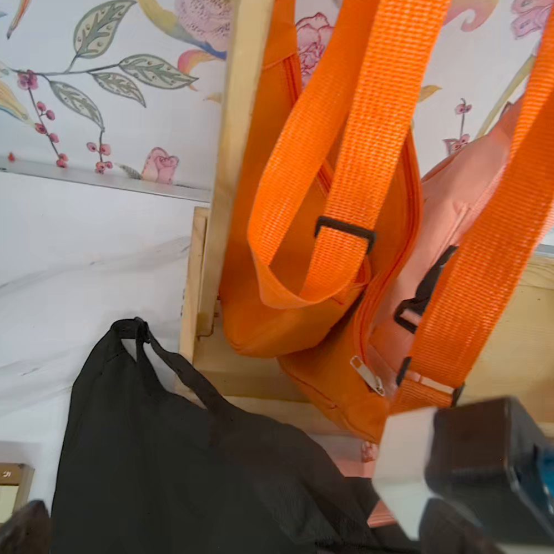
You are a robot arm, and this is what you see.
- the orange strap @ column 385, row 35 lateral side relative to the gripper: Right.
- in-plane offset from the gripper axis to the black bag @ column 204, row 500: Left: 2.7cm, then down: 17.5cm.
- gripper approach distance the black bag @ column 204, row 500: 14.2cm.
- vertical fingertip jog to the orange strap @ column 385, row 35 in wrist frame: Up: 11.0cm.
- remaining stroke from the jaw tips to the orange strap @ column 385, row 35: 10.2cm.
